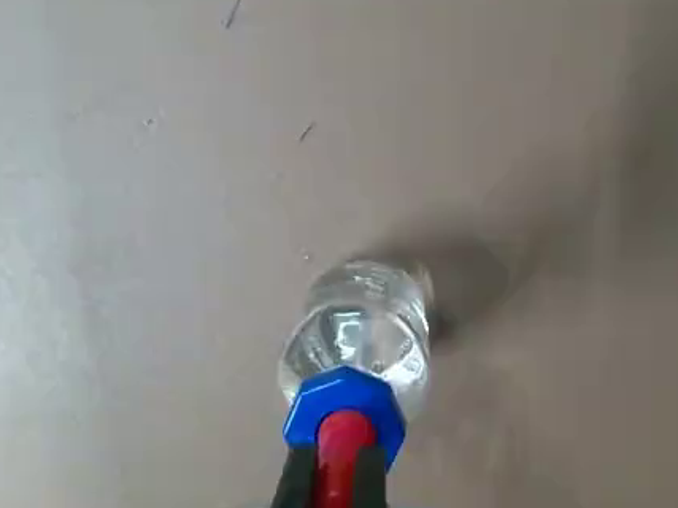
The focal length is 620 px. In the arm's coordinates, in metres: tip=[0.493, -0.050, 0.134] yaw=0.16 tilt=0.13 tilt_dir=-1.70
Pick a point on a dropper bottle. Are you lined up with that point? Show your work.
Dropper bottle: pixel (354, 340)
Where the gripper would land: (344, 450)
Gap right in the image ≈ 0.000 m
Gap up in the image ≈ 0.013 m
Image right, in the arm's axes = (cos(yaw), sin(yaw)) = (cos(0.16), sin(0.16)) = (0.987, 0.159)
Image up, in the arm's axes = (-sin(yaw), cos(yaw)) = (-0.159, 0.987)
Move = gap right × image right + gap up × image up = 0.000 × (0.987, 0.159) + 0.013 × (-0.159, 0.987) = (-0.002, 0.013) m
Goal = tip + move = (0.493, -0.050) + (-0.002, 0.013) = (0.491, -0.037) m
Length of the move = √((-0.002)² + 0.013²) = 0.013 m
Lined up (within 0.02 m)? 0.013 < 0.02, so yes
